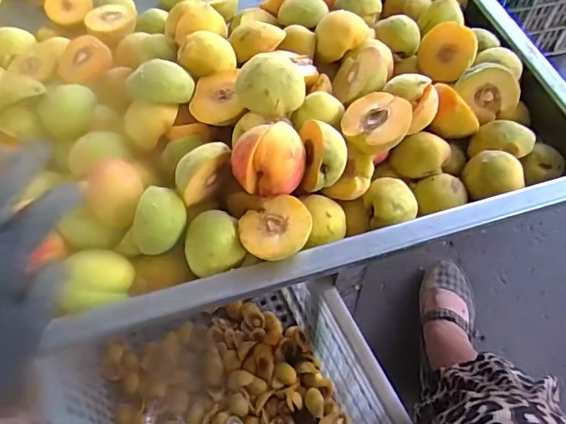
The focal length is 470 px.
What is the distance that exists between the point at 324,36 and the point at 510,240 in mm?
649

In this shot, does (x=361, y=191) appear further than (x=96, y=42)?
No

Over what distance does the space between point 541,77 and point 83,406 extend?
671mm

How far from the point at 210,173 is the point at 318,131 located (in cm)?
10.0

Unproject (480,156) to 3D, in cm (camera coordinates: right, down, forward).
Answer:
(19.0, -5.4, 45.5)

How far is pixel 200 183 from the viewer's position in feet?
1.350

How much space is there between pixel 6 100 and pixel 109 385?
0.473m

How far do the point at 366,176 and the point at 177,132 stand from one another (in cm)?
18.3

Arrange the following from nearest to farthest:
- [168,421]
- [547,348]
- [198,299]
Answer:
1. [198,299]
2. [168,421]
3. [547,348]

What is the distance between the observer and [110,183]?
395mm

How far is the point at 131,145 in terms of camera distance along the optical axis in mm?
457

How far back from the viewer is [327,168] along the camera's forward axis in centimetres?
40.3

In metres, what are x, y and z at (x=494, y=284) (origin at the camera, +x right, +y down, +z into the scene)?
(0.418, 0.143, 0.934)

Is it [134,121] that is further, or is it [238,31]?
[238,31]

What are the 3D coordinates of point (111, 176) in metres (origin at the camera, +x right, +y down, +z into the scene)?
(-0.144, -0.029, 0.396)

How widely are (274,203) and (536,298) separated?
710 mm

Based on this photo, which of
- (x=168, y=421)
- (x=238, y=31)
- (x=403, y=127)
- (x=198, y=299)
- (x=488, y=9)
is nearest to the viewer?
(x=198, y=299)

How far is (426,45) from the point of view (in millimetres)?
536

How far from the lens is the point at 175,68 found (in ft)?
1.487

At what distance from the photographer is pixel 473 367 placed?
0.529 meters

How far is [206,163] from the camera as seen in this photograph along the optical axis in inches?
15.65

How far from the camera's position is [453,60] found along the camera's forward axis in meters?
0.519

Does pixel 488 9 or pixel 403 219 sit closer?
pixel 403 219
